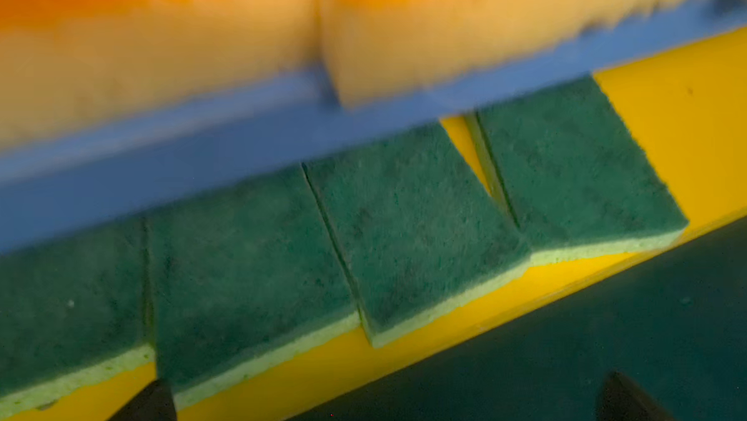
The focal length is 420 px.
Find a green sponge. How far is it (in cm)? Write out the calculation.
Pixel: (428, 243)
Endpoints: (341, 256), (491, 200)
Size in the image = √((491 - 341)² + (256 - 200)²) = 160 px
True size ≈ 6.6 cm
Depth = focal length · true size / size in the image = 420 · 6.6 / 160 = 17.3 cm
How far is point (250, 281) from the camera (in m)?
0.16
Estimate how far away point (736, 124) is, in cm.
23.4
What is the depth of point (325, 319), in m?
0.15
